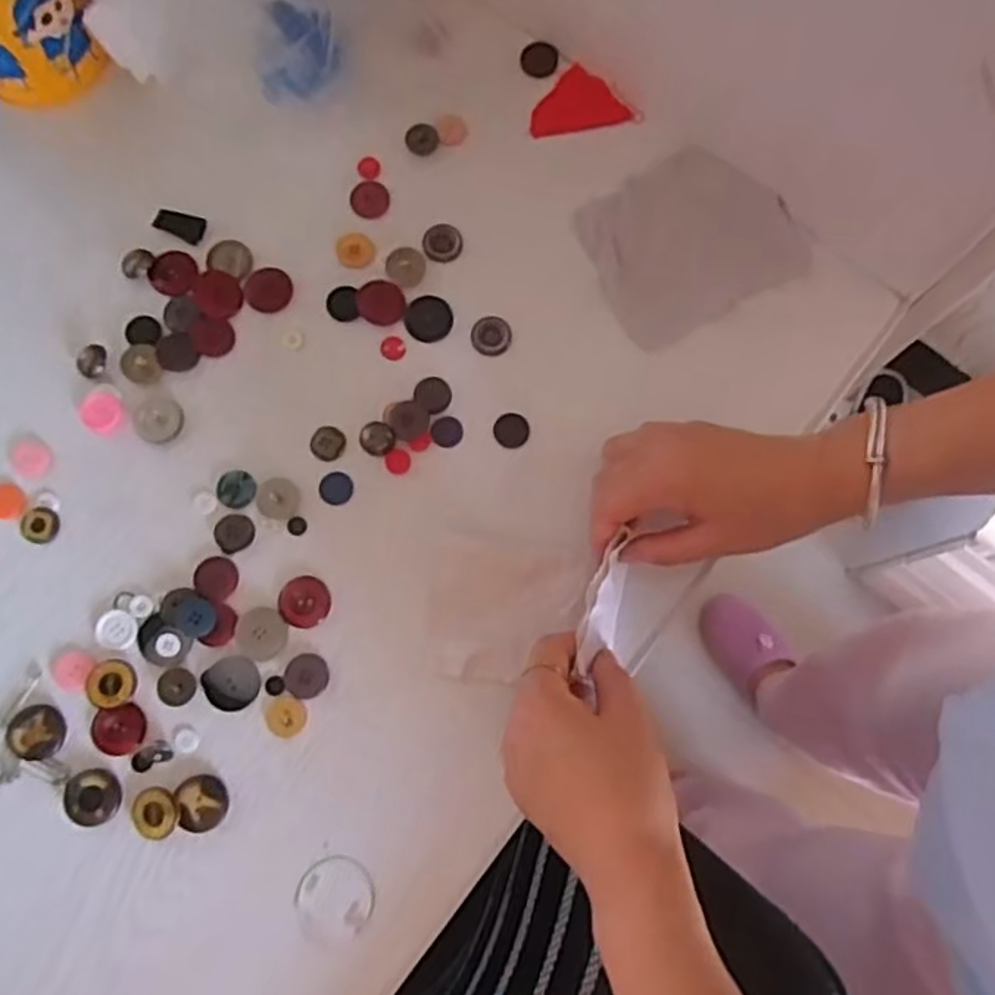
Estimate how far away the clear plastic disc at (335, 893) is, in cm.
43.8
